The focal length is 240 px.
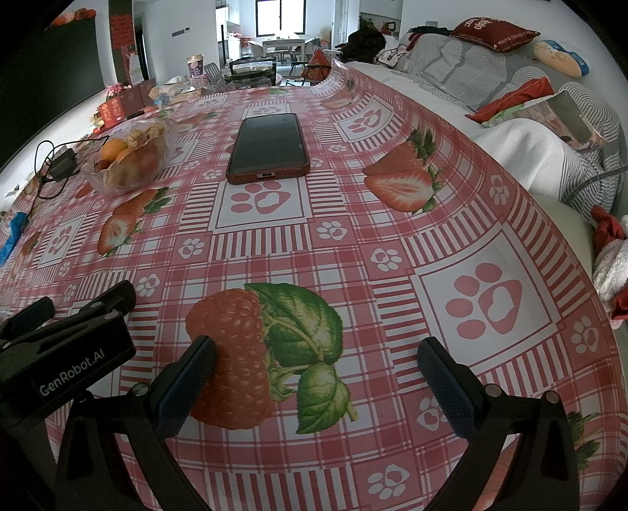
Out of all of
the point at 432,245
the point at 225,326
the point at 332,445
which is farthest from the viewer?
the point at 432,245

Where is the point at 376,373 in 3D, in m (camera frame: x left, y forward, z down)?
(-0.029, 0.105, 0.050)

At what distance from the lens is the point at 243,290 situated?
0.434ft

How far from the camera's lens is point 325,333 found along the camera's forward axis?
0.118 metres

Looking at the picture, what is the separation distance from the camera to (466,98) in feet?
3.292

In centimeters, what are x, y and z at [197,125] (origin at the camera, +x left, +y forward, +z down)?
(18.6, 29.9, -22.3)

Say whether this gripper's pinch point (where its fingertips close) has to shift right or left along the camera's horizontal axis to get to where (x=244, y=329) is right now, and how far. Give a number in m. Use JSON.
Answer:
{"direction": "left", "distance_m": 0.038}

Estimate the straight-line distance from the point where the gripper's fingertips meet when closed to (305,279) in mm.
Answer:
32

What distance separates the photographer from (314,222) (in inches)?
6.49

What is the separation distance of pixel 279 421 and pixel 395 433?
53mm

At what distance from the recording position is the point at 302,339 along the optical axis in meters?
0.116

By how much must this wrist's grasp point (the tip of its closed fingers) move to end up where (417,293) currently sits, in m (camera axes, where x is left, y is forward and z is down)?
(-0.057, 0.001, -0.022)

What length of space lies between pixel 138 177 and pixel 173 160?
0.206ft

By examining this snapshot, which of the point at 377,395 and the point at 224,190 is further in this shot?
the point at 224,190

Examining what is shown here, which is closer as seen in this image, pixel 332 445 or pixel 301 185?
pixel 332 445

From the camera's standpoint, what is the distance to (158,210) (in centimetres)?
17.4

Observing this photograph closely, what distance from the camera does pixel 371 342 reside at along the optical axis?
0.376ft

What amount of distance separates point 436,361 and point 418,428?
3.5cm

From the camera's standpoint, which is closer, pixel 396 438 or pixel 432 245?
pixel 396 438

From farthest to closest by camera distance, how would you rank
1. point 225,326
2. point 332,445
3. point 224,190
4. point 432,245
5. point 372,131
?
point 372,131 > point 224,190 > point 432,245 > point 225,326 > point 332,445

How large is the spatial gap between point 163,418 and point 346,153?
0.250 meters

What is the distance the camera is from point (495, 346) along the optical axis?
0.319 feet

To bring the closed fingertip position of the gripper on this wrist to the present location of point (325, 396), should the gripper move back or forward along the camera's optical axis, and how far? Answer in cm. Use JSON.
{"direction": "back", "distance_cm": 3.0}

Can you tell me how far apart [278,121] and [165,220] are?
7.52 inches

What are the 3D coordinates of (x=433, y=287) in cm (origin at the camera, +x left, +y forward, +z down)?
(-6.8, 12.9, 1.1)

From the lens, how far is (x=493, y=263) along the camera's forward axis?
4.41 inches
